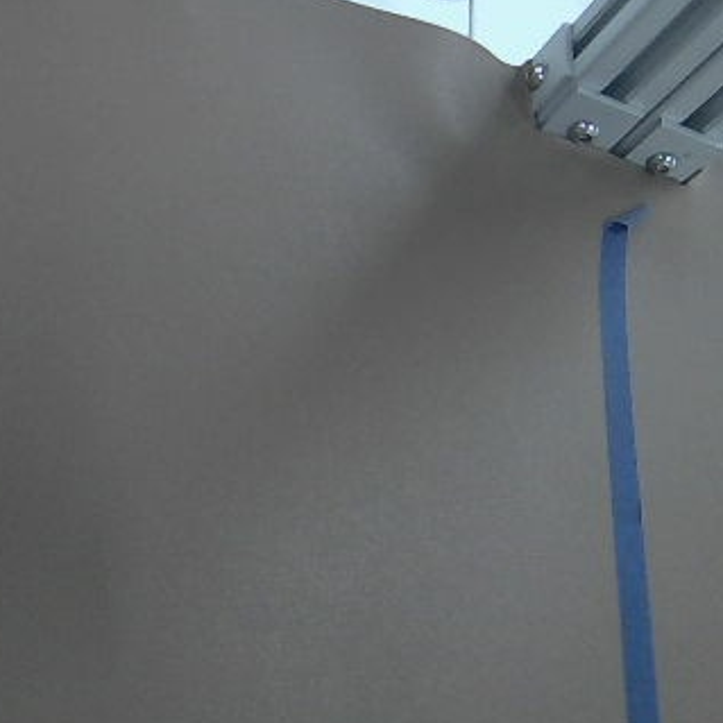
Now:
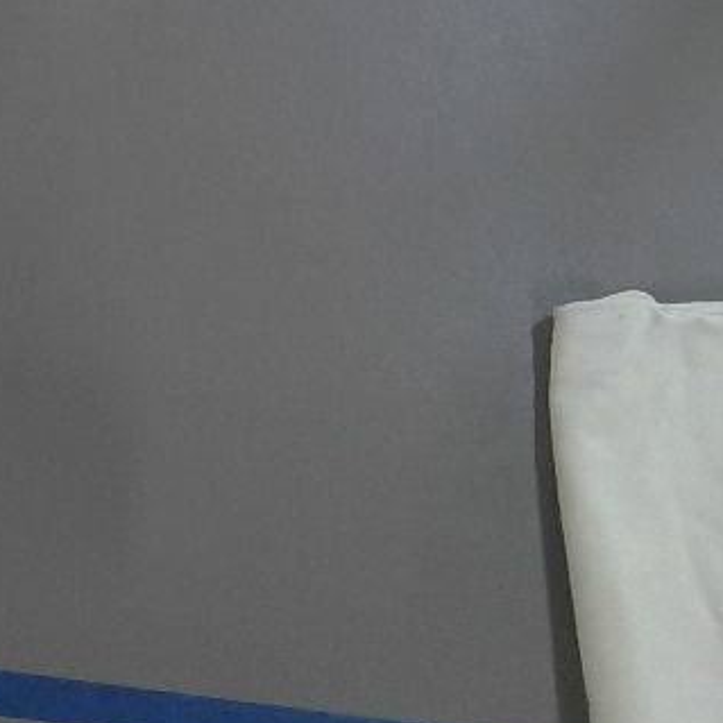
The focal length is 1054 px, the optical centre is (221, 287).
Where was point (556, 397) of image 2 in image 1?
out of view
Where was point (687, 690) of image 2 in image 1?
out of view
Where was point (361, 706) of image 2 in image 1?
out of view
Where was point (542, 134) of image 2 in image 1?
[45, 562]
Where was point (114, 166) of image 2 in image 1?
out of view
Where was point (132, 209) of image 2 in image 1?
out of view
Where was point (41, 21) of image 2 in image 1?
out of view
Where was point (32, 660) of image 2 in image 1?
out of view
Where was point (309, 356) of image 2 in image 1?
out of view
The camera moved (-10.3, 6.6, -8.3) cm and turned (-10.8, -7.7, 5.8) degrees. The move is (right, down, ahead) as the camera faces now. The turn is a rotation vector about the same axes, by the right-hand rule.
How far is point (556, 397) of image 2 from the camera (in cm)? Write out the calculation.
In image 1: out of view, so can't triangulate
Estimated depth ≈ 29.7 cm
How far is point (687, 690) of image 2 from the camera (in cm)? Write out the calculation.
In image 1: out of view, so can't triangulate
Estimated depth ≈ 26.7 cm
